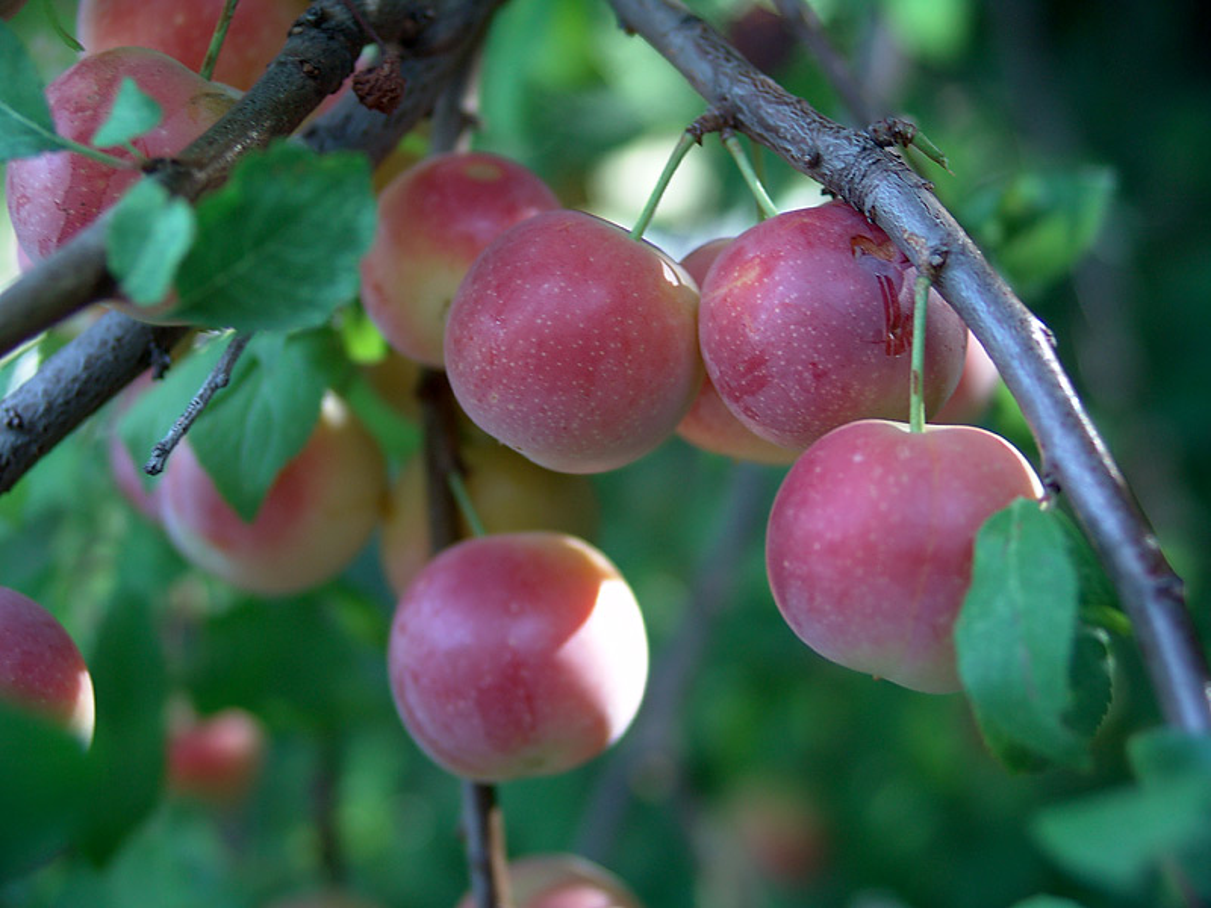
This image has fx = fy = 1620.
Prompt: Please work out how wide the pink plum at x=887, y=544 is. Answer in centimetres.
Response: 2.8 cm, roughly.

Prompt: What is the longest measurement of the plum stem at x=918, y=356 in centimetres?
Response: Roughly 1.7 cm.

